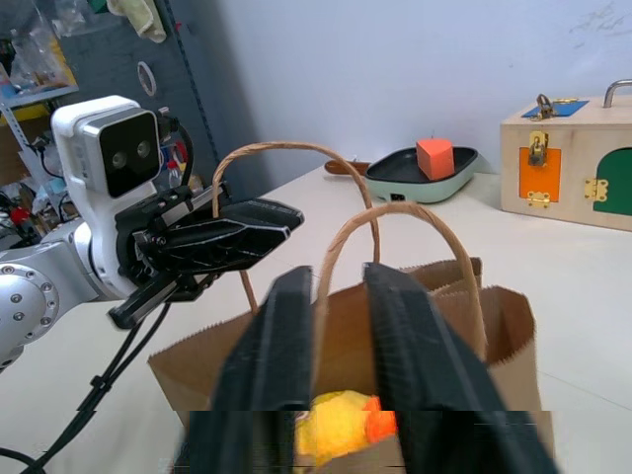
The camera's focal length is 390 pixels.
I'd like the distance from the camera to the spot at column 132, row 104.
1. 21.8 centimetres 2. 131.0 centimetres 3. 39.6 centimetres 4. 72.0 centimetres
1
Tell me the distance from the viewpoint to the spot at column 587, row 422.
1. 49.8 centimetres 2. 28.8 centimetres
2
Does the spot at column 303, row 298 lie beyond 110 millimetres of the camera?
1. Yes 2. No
2
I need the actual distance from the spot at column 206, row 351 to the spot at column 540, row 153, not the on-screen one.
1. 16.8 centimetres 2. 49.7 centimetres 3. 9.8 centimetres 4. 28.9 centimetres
2
